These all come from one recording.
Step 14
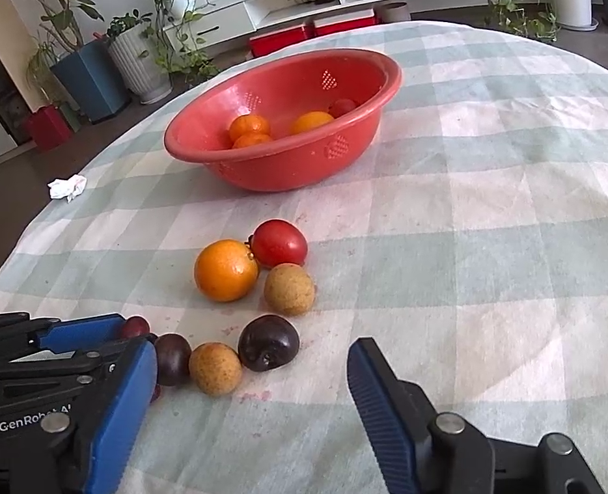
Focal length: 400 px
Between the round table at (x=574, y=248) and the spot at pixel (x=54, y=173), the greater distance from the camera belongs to the spot at pixel (x=54, y=173).
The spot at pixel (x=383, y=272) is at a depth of 22 cm.
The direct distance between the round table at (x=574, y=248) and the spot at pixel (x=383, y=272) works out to 11 cm.
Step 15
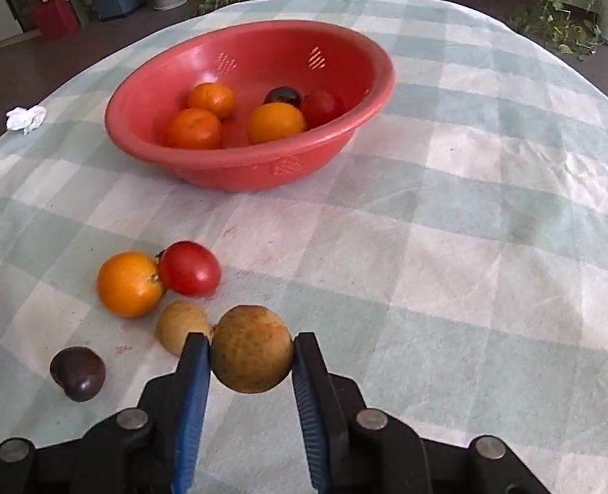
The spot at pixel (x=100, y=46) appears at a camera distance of 185 cm.
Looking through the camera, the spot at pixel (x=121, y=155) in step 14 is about 45 cm away.
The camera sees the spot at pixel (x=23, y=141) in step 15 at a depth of 35 cm.
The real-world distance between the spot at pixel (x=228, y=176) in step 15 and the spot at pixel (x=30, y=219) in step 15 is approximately 18 cm.
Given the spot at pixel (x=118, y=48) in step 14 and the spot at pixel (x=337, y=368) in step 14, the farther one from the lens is the spot at pixel (x=118, y=48) in step 14.
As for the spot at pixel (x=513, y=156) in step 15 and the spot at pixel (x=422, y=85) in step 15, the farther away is the spot at pixel (x=422, y=85) in step 15.
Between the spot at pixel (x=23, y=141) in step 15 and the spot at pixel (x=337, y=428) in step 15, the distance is 44 cm.
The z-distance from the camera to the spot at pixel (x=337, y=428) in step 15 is 8 cm.
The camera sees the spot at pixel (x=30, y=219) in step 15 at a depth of 27 cm.
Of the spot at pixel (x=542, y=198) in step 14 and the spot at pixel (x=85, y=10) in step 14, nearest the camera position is the spot at pixel (x=542, y=198) in step 14.
